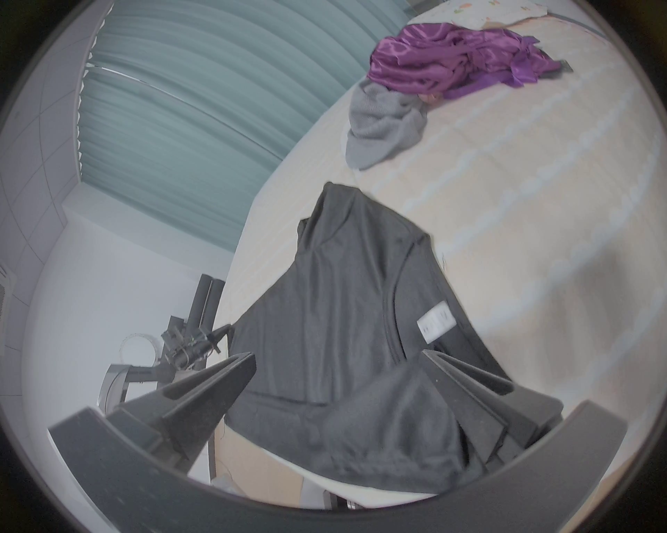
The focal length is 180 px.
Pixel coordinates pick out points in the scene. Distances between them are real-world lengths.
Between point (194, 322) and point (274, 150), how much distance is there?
2029 millimetres

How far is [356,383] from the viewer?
0.560ft

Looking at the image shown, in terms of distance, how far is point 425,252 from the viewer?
0.169 meters

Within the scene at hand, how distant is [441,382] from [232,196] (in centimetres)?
216.1

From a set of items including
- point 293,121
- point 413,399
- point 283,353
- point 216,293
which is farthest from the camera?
point 216,293

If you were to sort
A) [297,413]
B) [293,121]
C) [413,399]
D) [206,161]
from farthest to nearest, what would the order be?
[206,161], [293,121], [297,413], [413,399]

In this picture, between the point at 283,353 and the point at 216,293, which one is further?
the point at 216,293

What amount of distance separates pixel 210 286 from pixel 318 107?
2275 mm

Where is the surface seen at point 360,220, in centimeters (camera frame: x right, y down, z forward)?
(3.7, -6.3, 24.6)

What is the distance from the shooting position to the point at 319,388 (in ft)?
0.664

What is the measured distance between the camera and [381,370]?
15.9 cm

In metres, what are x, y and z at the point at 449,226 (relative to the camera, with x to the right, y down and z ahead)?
(0.119, -0.040, 0.164)

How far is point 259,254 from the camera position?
0.616 m

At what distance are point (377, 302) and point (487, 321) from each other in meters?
0.109

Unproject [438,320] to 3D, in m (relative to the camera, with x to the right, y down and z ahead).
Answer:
(0.091, 0.047, 0.139)

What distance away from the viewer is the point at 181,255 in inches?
72.86

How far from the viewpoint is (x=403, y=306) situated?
170 mm

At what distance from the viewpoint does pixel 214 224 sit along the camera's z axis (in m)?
2.017

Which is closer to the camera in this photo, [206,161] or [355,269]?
[355,269]

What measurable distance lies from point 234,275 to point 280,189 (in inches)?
19.15

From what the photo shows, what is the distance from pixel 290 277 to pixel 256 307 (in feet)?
0.543

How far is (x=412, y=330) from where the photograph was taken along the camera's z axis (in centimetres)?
15.4

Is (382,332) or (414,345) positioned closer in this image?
(414,345)
